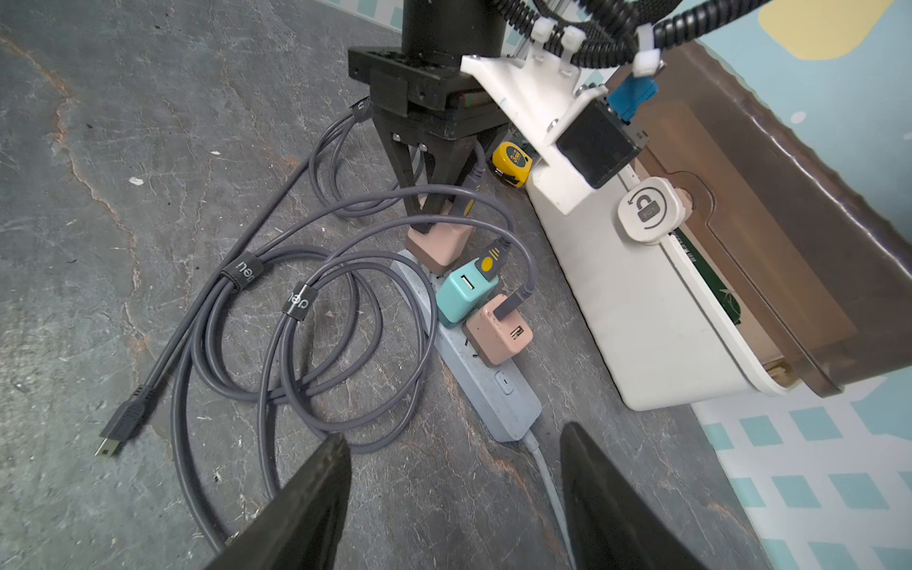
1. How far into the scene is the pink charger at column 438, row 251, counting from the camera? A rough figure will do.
The range from the camera to the pink charger at column 438, row 251 is 24 cm.
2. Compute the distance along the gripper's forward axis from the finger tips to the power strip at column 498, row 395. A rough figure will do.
The forward offset of the power strip at column 498, row 395 from the gripper's fingertips along the approach axis is 13 cm.
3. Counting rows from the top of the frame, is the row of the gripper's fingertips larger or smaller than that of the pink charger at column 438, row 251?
The row number is larger for the gripper's fingertips.
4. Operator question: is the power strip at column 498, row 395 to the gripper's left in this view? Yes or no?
no
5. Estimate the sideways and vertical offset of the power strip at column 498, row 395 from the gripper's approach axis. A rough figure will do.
The alignment correction needed for the power strip at column 498, row 395 in the end effector's frame is 4 cm right and 11 cm down.
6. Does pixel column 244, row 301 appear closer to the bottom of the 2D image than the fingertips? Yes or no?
No.
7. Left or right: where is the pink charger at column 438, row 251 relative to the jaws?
The side of the gripper that the pink charger at column 438, row 251 is on is the left.
